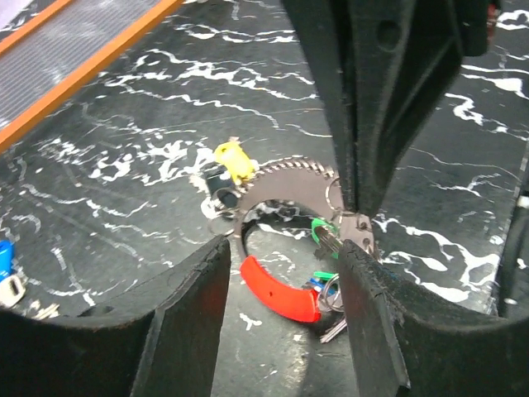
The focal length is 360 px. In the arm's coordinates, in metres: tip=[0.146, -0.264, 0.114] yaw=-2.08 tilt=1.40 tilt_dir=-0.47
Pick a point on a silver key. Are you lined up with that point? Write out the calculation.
Silver key: pixel (325, 339)
Spot straight below the gripper: (310, 291)
Gap right in the picture ≈ 0.003 m
Gap up in the picture ≈ -0.022 m
Picture right, in the arm's axes = (cos(yaw), sin(yaw)) = (cos(-2.08), sin(-2.08)) = (-0.487, -0.873)
Picture up, in the arm's axes = (-sin(yaw), cos(yaw)) = (0.873, -0.487)
Move = gap right × picture right + gap up × picture up = 0.003 × (-0.487, -0.873) + (-0.022) × (0.873, -0.487) = (-0.021, 0.008) m
New position = tip + move = (0.146, -0.264) + (-0.021, 0.008) = (0.125, -0.256) m
Length of the move = √((-0.021)² + 0.008²) = 0.022 m
Lined up (within 0.02 m)? 0.022 ≥ 0.02, so no
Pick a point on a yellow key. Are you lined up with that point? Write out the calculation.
Yellow key: pixel (230, 156)
Spot straight below the gripper: (310, 291)
Gap right in the picture ≈ -0.066 m
Gap up in the picture ≈ 0.119 m
Picture right, in the arm's axes = (cos(yaw), sin(yaw)) = (cos(-2.08), sin(-2.08)) = (-0.487, -0.873)
Picture up, in the arm's axes = (-sin(yaw), cos(yaw)) = (0.873, -0.487)
Move = gap right × picture right + gap up × picture up = -0.066 × (-0.487, -0.873) + 0.119 × (0.873, -0.487) = (0.136, 0.000) m
New position = tip + move = (0.146, -0.264) + (0.136, 0.000) = (0.282, -0.264) m
Length of the move = √(0.136² + 0.000²) = 0.136 m
Lined up (within 0.02 m)? 0.136 ≥ 0.02, so no
